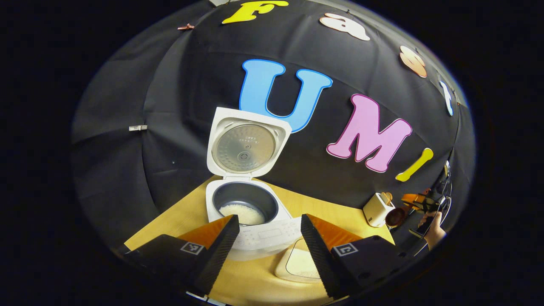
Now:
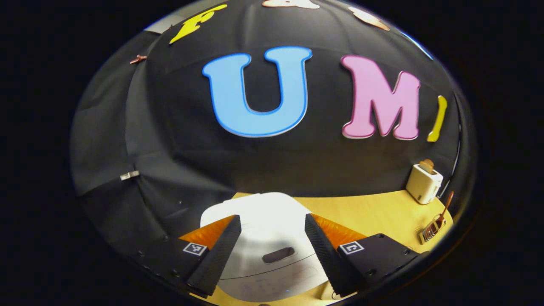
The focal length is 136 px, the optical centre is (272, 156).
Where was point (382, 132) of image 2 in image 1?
[356, 158]
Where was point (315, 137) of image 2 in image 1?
[304, 145]
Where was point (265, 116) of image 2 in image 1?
[276, 118]
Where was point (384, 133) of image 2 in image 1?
[357, 160]
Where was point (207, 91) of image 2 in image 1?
[239, 82]
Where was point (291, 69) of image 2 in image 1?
[310, 91]
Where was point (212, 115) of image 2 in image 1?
[236, 103]
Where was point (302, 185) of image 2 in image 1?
[280, 176]
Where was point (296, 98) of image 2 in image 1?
[303, 114]
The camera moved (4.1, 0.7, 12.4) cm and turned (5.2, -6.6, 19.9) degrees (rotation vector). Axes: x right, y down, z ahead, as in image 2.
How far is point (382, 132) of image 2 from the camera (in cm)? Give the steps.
Same point in image 1: (356, 158)
Lens distortion: too large to triangulate
Depth ≈ 33.0 cm
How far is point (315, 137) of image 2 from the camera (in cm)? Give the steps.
Same point in image 1: (304, 145)
Lens distortion: small
With the camera's turn undone = (304, 145) rotated by (-5.2, 6.6, -19.9) degrees = (317, 144)
Disparity in y = 144 − 137 = 7 px, too small to triangulate
Depth ≈ 38.7 cm
